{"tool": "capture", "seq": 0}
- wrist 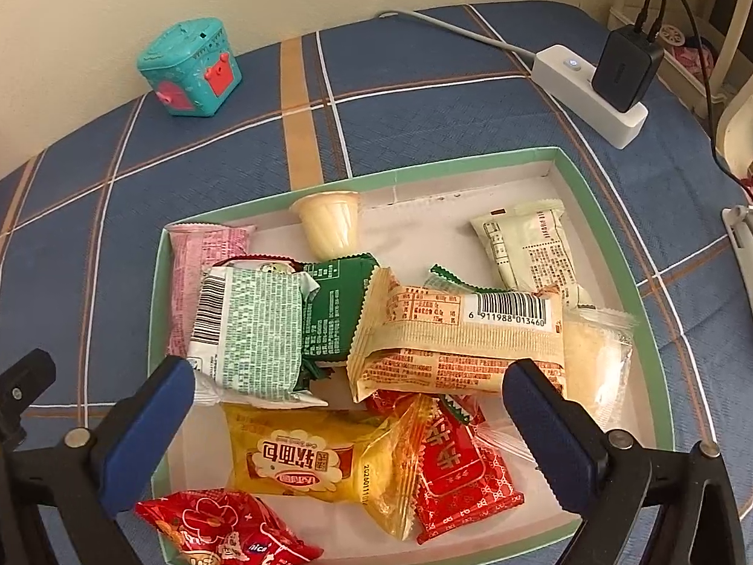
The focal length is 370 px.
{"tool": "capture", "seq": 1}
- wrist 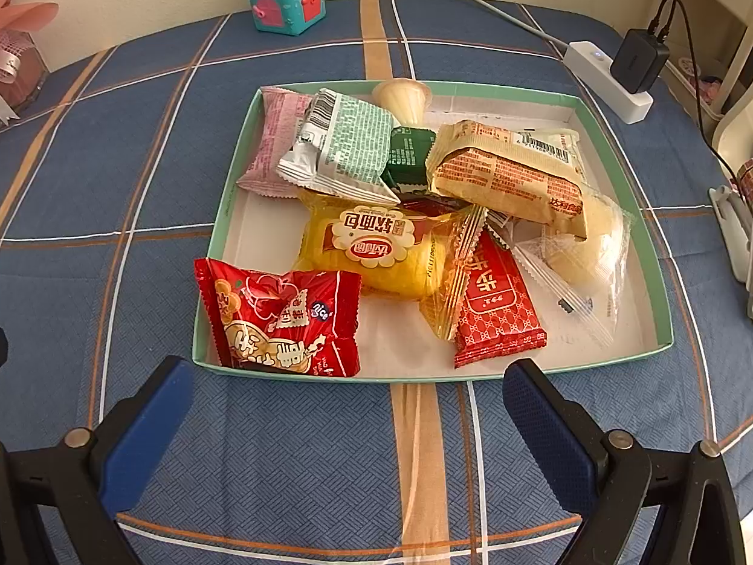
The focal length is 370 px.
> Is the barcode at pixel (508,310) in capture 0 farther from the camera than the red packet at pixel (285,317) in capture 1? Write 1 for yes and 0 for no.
0
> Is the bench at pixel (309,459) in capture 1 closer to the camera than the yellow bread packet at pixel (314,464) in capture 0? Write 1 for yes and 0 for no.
0
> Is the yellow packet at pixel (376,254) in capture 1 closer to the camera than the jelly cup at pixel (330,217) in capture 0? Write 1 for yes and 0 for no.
1
